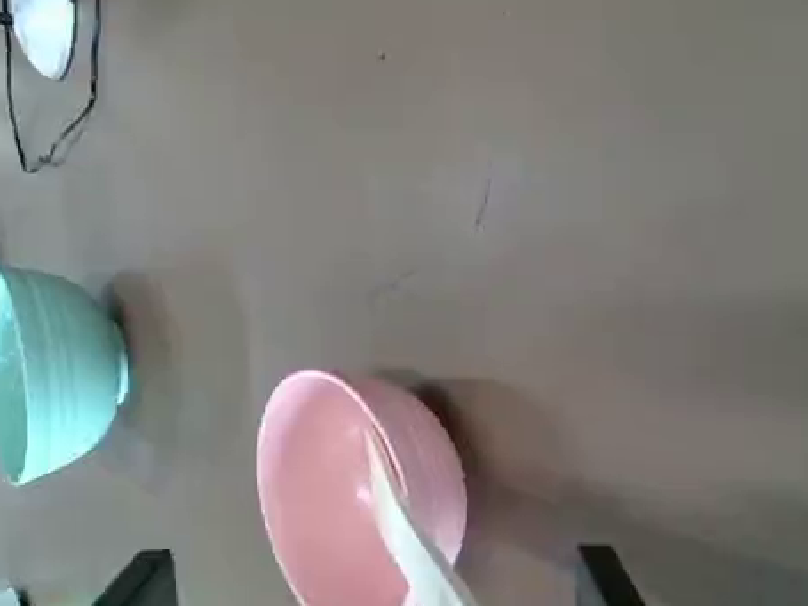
remaining stroke from fingertips to the pink bowl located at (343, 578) (cm)	16.2
side offset from the gripper to the pink bowl (cm; positive means left)	2.8
